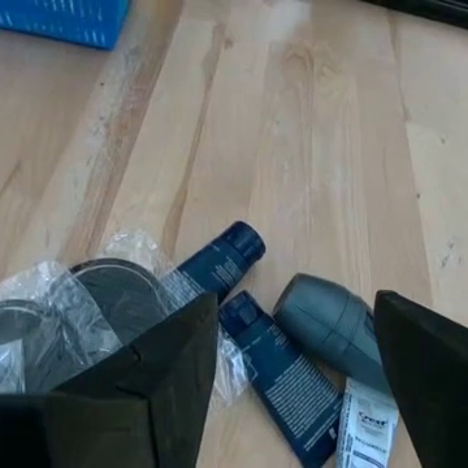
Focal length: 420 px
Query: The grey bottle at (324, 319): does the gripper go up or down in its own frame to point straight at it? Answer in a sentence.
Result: In the tool frame, pointing straight at the grey bottle at (324, 319) requires the gripper to move down.
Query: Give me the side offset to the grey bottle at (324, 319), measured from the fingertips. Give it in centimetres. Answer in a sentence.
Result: The lateral shift required before the jaws line up with the grey bottle at (324, 319) is 2.7 centimetres to the right.
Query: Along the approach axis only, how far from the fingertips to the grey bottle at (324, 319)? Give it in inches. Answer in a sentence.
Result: The grey bottle at (324, 319) lies ahead of the gripper tips, along the gripper axis, by 4.1 inches.
